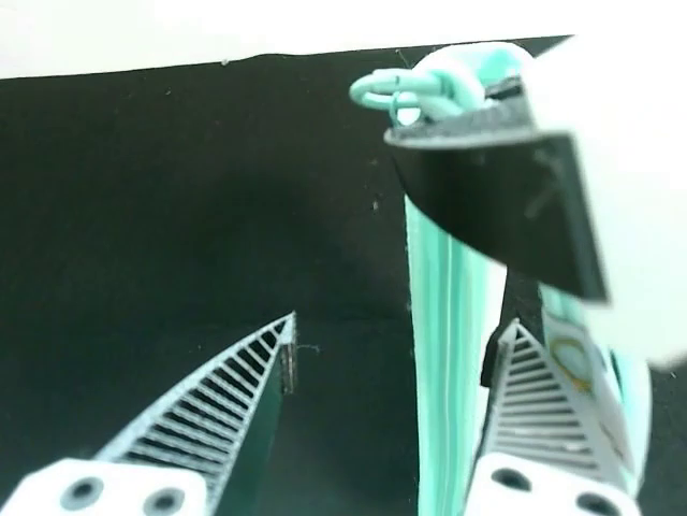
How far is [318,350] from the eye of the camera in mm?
336

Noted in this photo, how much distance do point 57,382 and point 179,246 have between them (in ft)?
0.442

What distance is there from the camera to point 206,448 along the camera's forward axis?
0.086 meters

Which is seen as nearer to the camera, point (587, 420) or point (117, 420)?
point (587, 420)

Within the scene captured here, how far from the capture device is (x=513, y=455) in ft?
0.276

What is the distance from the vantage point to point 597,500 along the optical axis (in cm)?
7.3

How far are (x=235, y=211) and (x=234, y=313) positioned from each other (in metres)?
0.095

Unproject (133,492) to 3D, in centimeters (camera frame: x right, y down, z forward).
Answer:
(-3.1, 3.3, 7.1)

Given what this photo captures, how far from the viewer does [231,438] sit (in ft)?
0.295

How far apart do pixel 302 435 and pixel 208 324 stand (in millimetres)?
112

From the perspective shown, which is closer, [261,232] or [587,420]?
[587,420]

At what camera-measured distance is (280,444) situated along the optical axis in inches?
12.26

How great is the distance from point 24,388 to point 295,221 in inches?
9.47

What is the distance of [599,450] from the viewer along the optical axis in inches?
3.31

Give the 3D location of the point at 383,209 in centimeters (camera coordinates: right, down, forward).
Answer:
(3.2, -4.3, 38.4)

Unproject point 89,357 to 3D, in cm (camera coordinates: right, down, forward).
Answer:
(-19.2, 7.1, 37.0)

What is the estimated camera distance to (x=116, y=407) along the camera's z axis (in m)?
0.345

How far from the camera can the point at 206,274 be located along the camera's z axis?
0.387 meters

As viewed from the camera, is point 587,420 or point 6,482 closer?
point 587,420

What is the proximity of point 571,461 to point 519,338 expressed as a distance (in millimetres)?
39

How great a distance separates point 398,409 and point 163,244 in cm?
23.8
